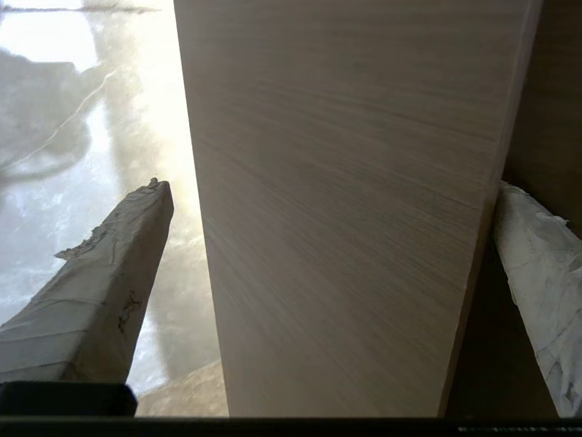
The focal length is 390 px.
Prompt: Which is more close to camera, pixel [269, 104] or pixel [180, 352]?
Response: Pixel [269, 104].

Prompt: How far back from the lens is pixel [20, 25]? Give it in cm. A rough figure will do.
Response: 42 cm.

Prompt: Guess how far pixel [386, 216] is from the lens. Give it in cm. A rough figure will do.
Response: 15 cm.

Prompt: What distance separates pixel [233, 273] from the camera? Give it in cm. A rough figure will do.
Response: 28 cm.

Prompt: Please tell me the depth of pixel [289, 215] as seen from the camera. Give it in cm. A rough figure will do.
Response: 20 cm.

Prompt: How far do you reckon pixel [233, 273] is from pixel [269, 104]? Give it in cm. A rough figure will do.
Response: 14 cm.

